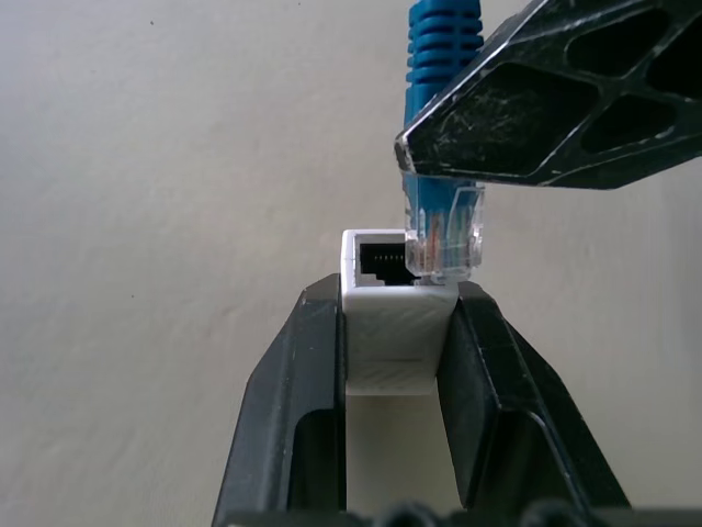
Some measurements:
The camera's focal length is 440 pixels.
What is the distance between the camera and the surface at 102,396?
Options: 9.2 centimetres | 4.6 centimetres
9.2 centimetres
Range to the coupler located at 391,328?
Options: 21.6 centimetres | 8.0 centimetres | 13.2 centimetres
8.0 centimetres
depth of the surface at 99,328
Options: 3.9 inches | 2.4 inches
3.9 inches
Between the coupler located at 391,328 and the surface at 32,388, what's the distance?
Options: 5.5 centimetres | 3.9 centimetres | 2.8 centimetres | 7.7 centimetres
7.7 centimetres
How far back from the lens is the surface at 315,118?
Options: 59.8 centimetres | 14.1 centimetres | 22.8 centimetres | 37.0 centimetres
14.1 centimetres
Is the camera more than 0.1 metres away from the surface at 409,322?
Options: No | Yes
No
